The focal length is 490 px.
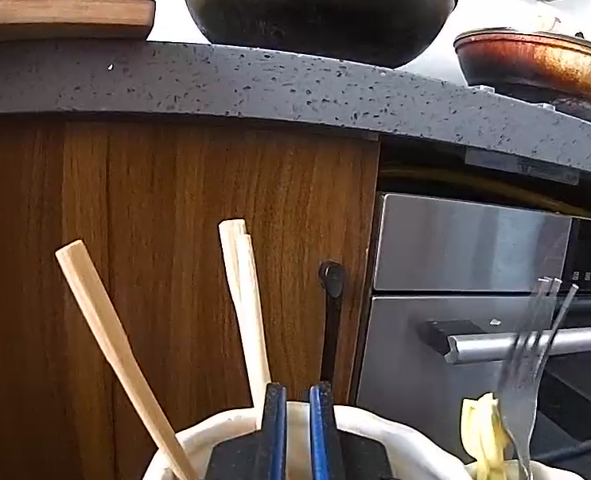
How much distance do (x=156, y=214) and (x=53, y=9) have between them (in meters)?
0.146

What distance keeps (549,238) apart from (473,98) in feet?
0.536

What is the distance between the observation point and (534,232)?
0.396m

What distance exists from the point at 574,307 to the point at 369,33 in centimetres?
36.7

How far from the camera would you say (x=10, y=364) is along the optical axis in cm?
29.8

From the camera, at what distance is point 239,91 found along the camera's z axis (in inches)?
11.06

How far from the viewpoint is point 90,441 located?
1.065 ft

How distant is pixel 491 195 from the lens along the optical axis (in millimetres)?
402

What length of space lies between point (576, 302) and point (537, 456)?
18.9 cm

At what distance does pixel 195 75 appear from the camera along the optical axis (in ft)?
0.893

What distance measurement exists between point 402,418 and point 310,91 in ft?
0.913

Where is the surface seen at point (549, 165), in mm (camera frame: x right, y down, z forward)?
(207, -65, 362)

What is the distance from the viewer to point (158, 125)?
29.9 cm

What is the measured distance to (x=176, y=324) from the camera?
1.071 ft

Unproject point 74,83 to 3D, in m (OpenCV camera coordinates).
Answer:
(-0.127, -0.093, 0.254)

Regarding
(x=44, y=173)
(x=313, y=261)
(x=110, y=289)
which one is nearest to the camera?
(x=44, y=173)

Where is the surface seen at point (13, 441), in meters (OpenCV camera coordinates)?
(-0.218, 0.150, 0.307)

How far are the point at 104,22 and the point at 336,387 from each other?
11.90 inches

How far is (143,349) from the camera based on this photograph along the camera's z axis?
0.323m

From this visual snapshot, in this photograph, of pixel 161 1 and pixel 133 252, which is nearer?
pixel 133 252

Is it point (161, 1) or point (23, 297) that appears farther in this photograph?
point (161, 1)

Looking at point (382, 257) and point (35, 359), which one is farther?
point (382, 257)

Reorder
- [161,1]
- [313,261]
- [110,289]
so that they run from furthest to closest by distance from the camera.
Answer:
[161,1] > [313,261] > [110,289]
